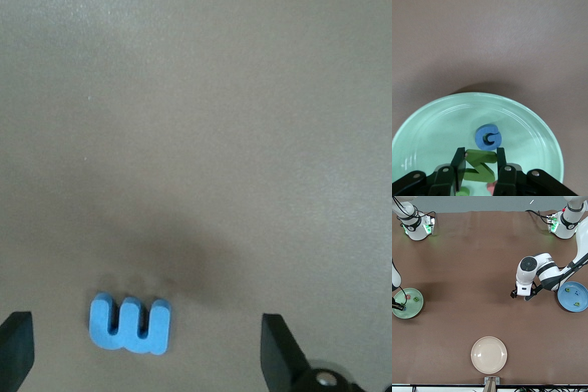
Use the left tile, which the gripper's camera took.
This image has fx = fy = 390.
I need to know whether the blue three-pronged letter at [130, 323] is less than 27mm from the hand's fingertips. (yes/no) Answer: Yes
